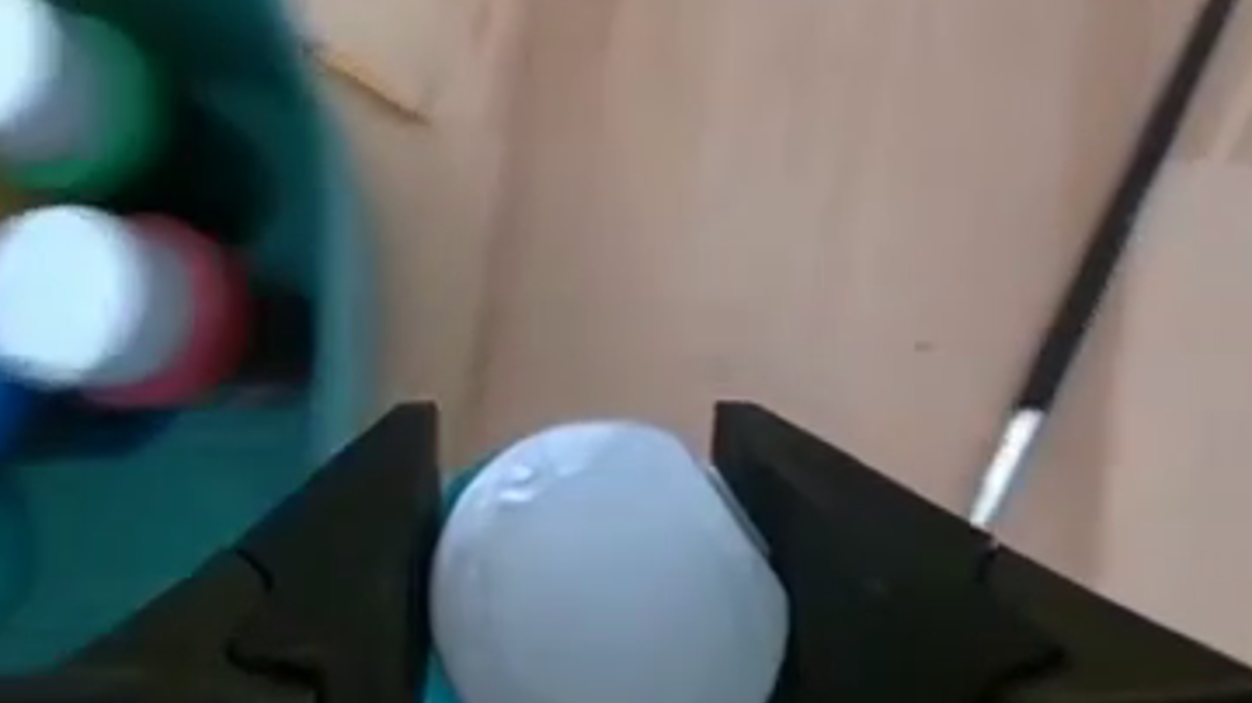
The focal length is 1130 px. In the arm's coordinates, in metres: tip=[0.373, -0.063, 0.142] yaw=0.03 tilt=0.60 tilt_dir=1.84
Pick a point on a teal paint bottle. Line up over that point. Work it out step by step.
Teal paint bottle: at (599, 614)
Spot straight below the gripper: (583, 463)
Gap right in the picture ≈ 0.003 m
Gap up in the picture ≈ -0.012 m
Picture right, in the arm's axes = (cos(yaw), sin(yaw)) = (cos(0.03), sin(0.03)) = (1.000, 0.030)
Picture up, in the arm's axes = (-sin(yaw), cos(yaw)) = (-0.030, 1.000)
Move = gap right · picture right + gap up · picture up = 0.003 · (1.000, 0.030) + (-0.012) · (-0.030, 1.000) = (0.003, -0.012) m
New position = tip + move = (0.373, -0.063) + (0.003, -0.012) = (0.376, -0.075) m
Length of the move = √(0.003² + (-0.012)²) = 0.012 m
Lined up before the move (within 0.02 m)? 0.012 < 0.02, so yes
